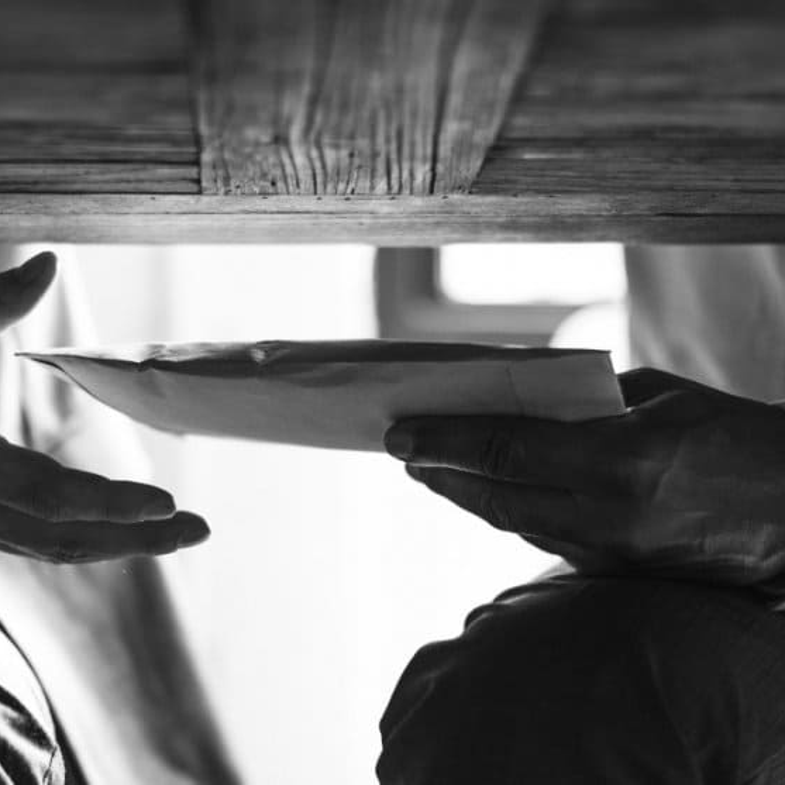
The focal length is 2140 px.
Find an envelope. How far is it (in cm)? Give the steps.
Pixel: (333, 385)
Endpoints: (20, 354), (616, 385)
Size in the image = √((616 − 20)² + (385 − 354)²) = 597 px
Real size ≈ 22.5 cm
Distance = focal length × real size / size in the image = 2140 × 22.5 / 597 = 80.7 cm
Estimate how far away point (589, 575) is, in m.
0.874
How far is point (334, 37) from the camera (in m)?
0.647
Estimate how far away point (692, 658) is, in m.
0.815
